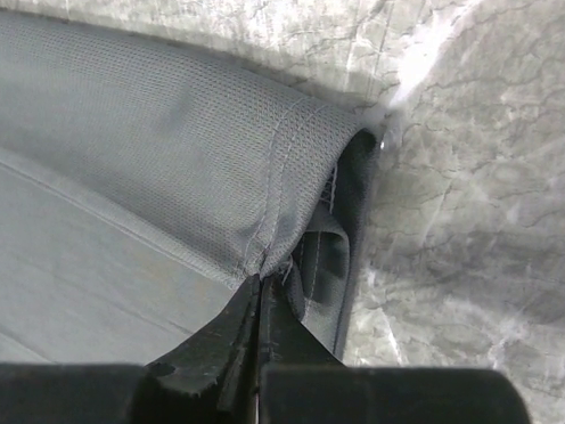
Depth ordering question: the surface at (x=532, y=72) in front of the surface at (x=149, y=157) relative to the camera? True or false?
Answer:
True.
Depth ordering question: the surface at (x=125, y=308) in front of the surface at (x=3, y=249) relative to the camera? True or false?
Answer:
True.
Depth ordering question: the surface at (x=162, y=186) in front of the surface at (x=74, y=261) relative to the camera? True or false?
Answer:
True.
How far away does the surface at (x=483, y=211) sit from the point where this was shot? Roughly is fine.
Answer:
About 13 cm from the camera.
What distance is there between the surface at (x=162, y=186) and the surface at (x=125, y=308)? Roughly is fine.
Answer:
Straight line: 10 cm.
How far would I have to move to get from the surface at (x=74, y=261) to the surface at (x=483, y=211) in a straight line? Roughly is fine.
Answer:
It's about 22 cm.
